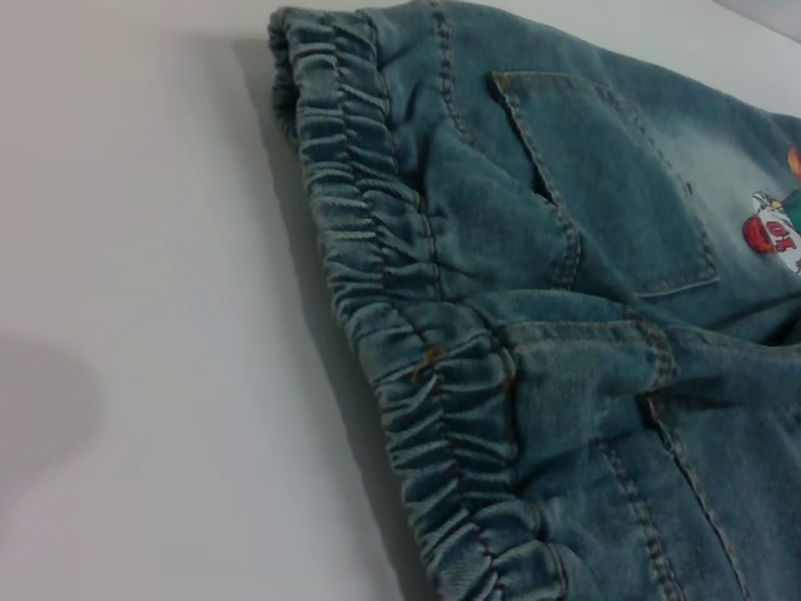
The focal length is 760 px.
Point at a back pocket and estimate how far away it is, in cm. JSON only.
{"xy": [598, 162], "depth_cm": 37.7}
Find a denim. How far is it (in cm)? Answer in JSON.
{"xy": [573, 332], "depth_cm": 27.7}
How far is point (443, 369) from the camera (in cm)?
24.2
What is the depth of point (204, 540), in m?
0.207
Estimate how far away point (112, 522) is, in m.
0.196
